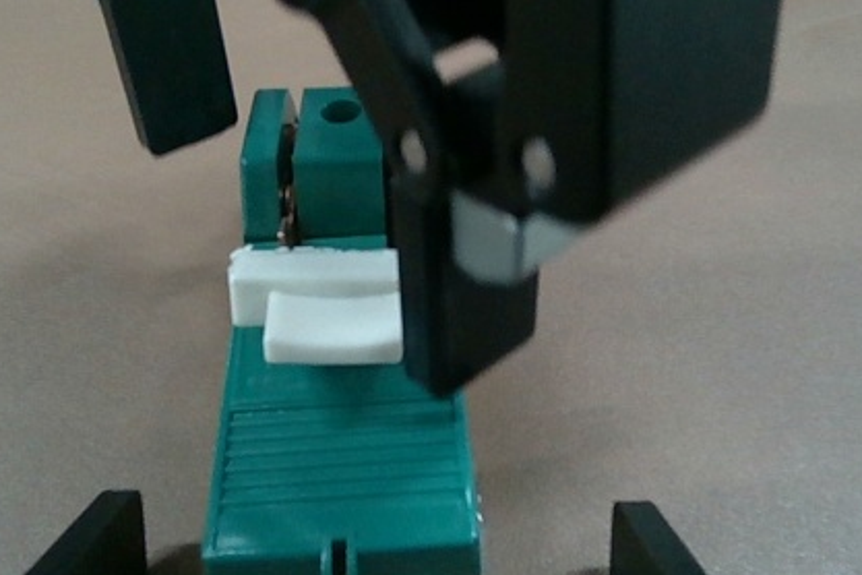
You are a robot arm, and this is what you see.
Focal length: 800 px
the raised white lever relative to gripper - left 0.01 meters, up 0.05 meters, back 0.03 meters
